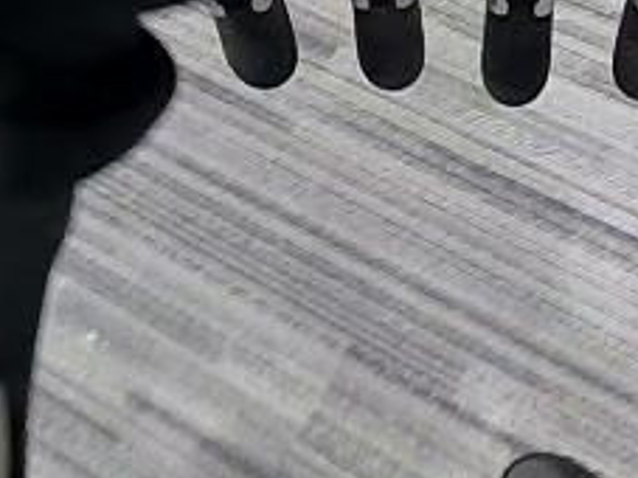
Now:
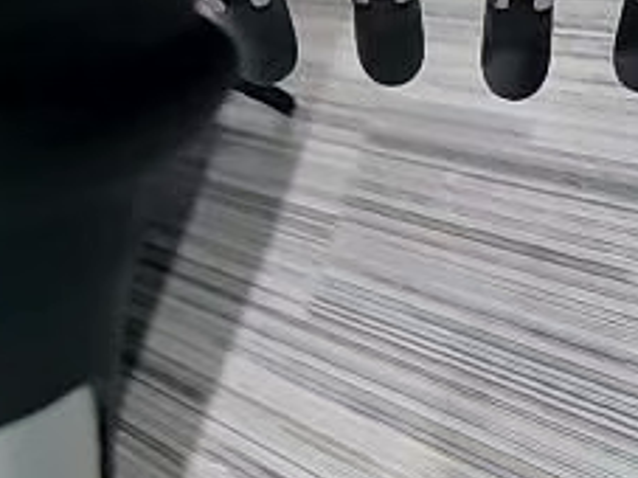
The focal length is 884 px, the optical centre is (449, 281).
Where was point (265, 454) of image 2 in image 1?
out of view
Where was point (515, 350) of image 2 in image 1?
[156, 174]
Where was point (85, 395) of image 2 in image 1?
on the gripper
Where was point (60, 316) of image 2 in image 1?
on the gripper
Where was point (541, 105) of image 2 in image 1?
out of view
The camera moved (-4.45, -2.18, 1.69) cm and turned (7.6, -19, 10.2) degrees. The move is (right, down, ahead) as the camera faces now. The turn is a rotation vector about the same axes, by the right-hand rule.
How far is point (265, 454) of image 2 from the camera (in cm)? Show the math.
In image 1: out of view, so can't triangulate
Depth by eye: about 80.6 cm
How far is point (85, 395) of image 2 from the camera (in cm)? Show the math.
In image 1: it moves with the camera, so can't triangulate
Depth by eye: about 6.9 cm
